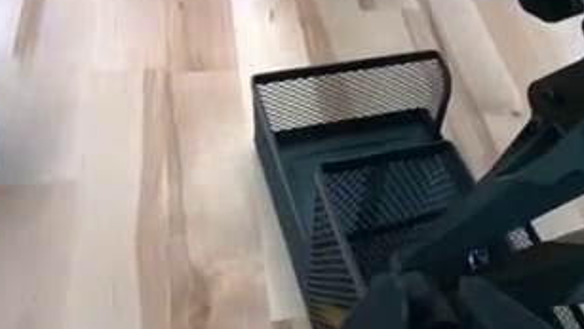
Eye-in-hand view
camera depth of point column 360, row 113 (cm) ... 34.4
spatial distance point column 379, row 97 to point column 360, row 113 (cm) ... 1.4
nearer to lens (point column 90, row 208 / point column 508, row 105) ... point column 90, row 208
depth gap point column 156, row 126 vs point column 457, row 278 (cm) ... 20.2
